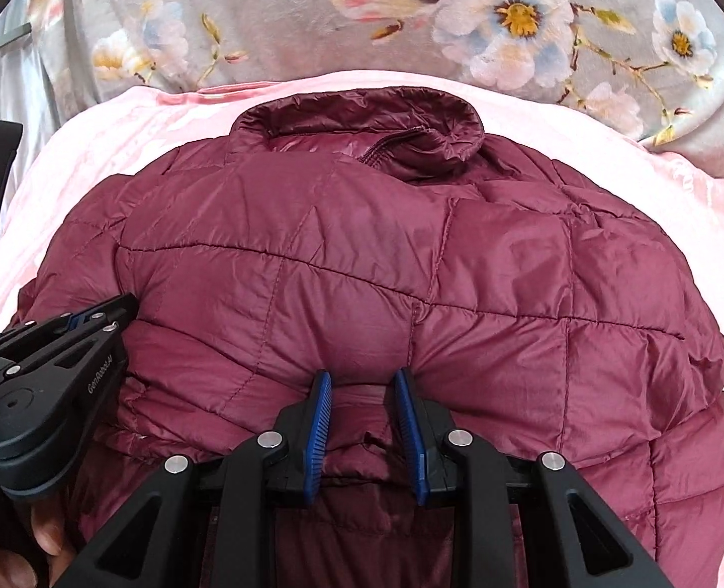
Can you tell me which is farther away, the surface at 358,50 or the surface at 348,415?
surface at 358,50

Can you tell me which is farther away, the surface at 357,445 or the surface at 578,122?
surface at 578,122

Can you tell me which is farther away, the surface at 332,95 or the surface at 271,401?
surface at 332,95

